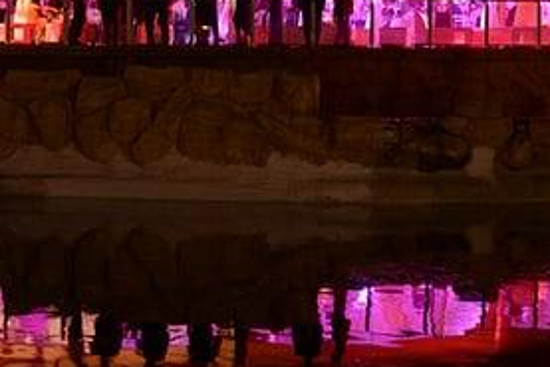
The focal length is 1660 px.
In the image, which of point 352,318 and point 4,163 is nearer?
point 352,318

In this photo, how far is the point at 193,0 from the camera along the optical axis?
25573 millimetres

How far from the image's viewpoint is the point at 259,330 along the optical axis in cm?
1441

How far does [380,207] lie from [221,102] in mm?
2605

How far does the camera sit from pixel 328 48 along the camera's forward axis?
83.9 ft

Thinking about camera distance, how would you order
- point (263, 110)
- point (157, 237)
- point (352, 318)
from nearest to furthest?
point (352, 318) < point (157, 237) < point (263, 110)

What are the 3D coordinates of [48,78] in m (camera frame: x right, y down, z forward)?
(-3.15, -1.47, 23.01)

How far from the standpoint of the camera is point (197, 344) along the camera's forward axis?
1370cm

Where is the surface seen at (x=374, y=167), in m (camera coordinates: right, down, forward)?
(1.37, -0.22, 23.13)

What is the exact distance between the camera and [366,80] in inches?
1012

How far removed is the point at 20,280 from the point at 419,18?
1167cm

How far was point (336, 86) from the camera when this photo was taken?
2563cm

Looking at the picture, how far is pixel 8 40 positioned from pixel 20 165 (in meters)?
3.74

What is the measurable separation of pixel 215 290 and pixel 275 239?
11.5 ft

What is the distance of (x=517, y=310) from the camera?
51.9ft

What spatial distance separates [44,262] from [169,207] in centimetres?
485

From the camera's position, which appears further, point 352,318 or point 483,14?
point 483,14

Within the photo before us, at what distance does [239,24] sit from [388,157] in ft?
12.7

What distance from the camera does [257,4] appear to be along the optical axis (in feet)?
86.3

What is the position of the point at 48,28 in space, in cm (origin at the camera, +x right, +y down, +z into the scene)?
(-362, -248, 2637)

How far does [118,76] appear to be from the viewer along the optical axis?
24275 millimetres

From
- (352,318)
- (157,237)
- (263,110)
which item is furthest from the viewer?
(263,110)
